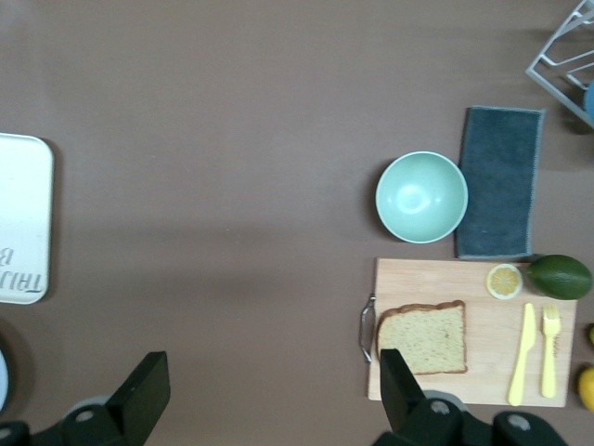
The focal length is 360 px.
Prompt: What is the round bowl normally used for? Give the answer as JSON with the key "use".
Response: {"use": "holding food"}

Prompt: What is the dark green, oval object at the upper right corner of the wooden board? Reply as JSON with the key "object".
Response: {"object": "avocado"}

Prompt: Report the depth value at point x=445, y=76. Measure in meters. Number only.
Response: 0.556

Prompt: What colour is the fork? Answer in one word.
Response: Yellow

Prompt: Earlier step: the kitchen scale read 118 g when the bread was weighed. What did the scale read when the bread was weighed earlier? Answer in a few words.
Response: 118 g

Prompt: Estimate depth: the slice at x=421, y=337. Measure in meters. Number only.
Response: 0.572

